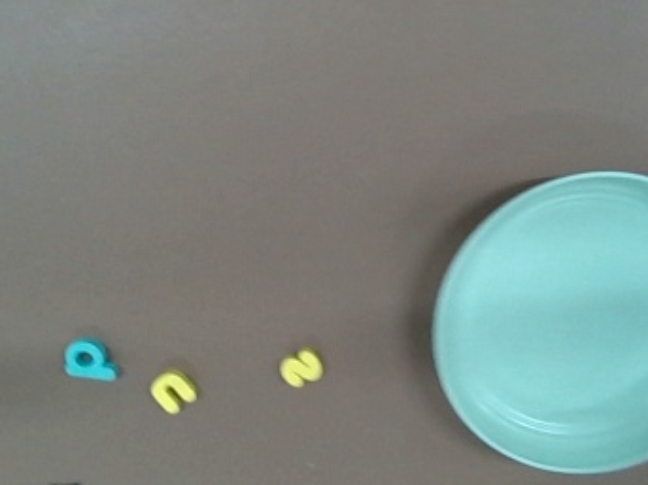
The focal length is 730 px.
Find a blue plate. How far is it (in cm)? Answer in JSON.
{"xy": [594, 331], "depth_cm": 47.5}
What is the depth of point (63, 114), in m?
0.438
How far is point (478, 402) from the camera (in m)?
0.477
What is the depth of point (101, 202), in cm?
45.2
